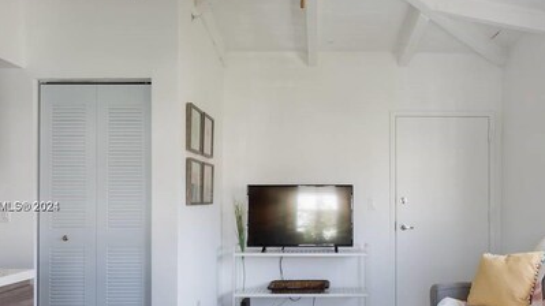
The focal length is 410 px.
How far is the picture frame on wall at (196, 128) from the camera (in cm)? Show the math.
Edges: (195, 105), (194, 153)
Real size ≈ 35.3 cm
Size in the image = √((195 − 194)² + (153 − 105)²) = 48 px
Depth = focal length × real size ÷ size in the image = 410 × 35.3 ÷ 48 = 301.5 cm
